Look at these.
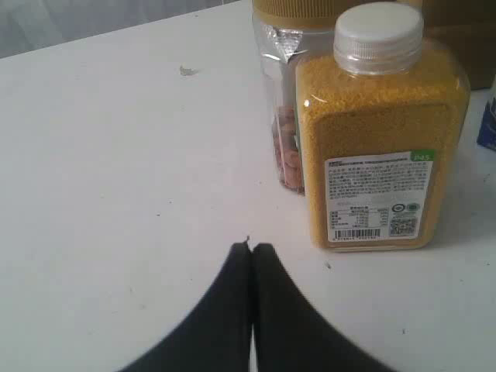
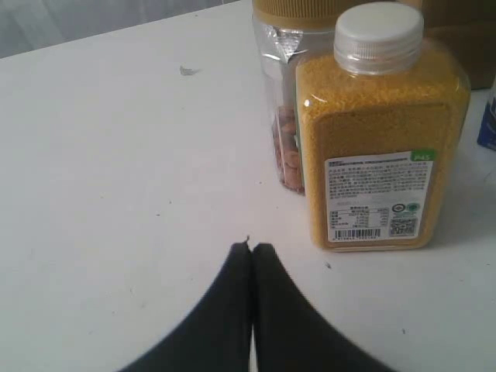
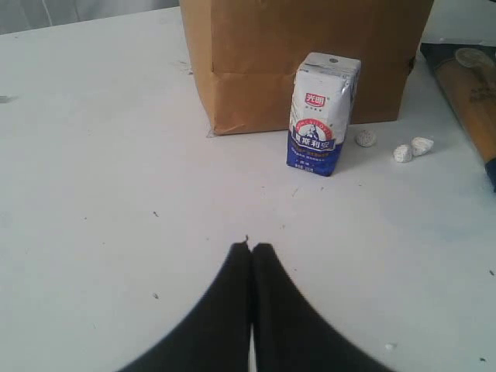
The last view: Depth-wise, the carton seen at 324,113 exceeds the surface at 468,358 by 8.1 cm.
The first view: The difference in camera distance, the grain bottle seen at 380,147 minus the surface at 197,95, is -26.4 cm.
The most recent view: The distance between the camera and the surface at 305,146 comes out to 34.7 cm.
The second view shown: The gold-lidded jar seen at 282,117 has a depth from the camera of 27.0 cm.
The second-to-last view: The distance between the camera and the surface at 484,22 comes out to 31.1 cm.
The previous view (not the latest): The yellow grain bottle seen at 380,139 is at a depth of 19.6 cm.
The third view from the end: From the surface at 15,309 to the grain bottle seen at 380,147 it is 27.3 cm.
